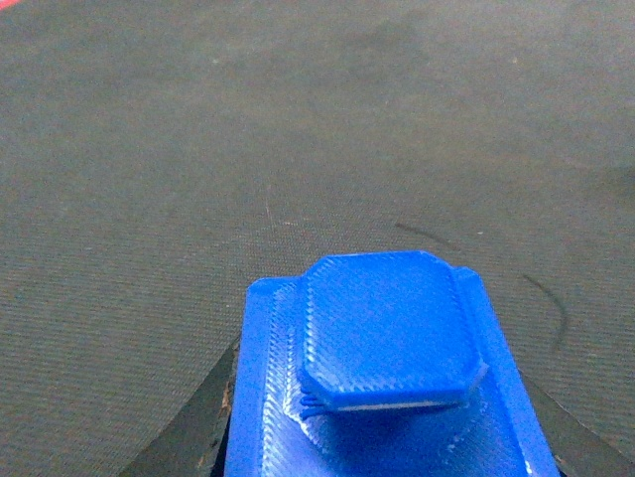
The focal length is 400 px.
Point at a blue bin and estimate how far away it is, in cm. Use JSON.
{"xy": [378, 370], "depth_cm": 5.7}
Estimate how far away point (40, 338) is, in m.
0.192
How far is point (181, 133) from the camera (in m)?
0.319
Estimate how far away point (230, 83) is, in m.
0.380
